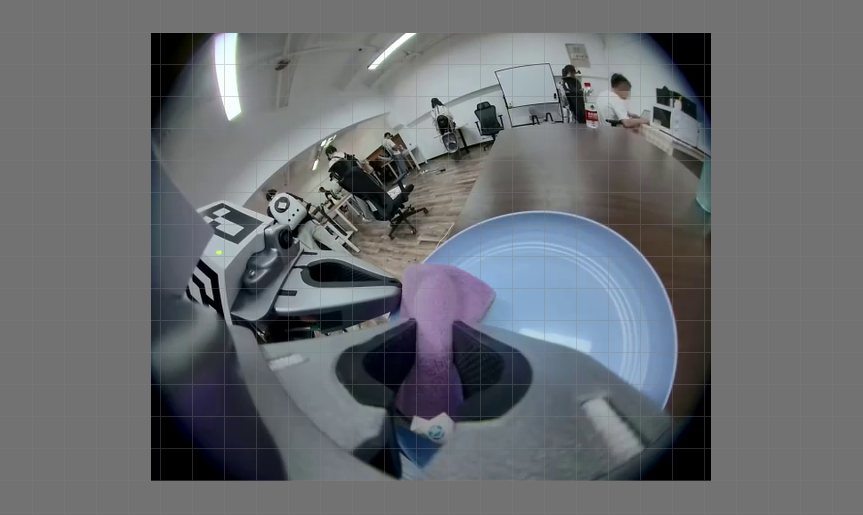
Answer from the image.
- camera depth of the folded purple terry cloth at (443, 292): 11 cm
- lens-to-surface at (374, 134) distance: 349 cm
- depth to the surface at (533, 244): 12 cm
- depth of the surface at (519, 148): 32 cm
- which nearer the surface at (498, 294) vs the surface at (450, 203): The surface at (498, 294)
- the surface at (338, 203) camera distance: 268 cm
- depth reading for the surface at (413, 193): 282 cm
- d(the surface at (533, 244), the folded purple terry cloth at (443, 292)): 11 cm
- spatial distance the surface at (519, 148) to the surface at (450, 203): 158 cm
